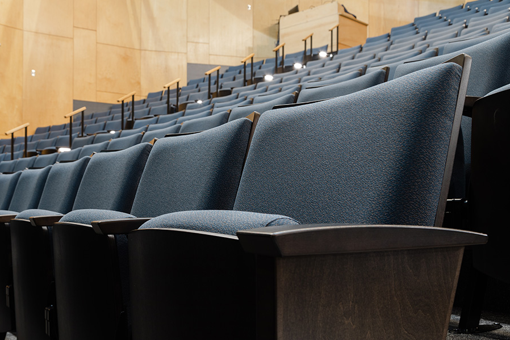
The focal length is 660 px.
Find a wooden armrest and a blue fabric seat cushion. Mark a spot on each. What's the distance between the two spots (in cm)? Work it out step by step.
Wooden armrest: pixel (351, 238), depth ≈ 103.1 cm
Blue fabric seat cushion: pixel (217, 220), depth ≈ 123.7 cm
Gap in the image plane ≈ 19.8 cm
Depth gap = 123.7 - 103.1 = 20.6 cm
Total distance = √(gap in the image plane² + depth gap²) = √(19.8² + 20.6²) = 28.6 cm
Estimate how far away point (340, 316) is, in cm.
109.6
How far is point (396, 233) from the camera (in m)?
1.09
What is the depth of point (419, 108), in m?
1.31
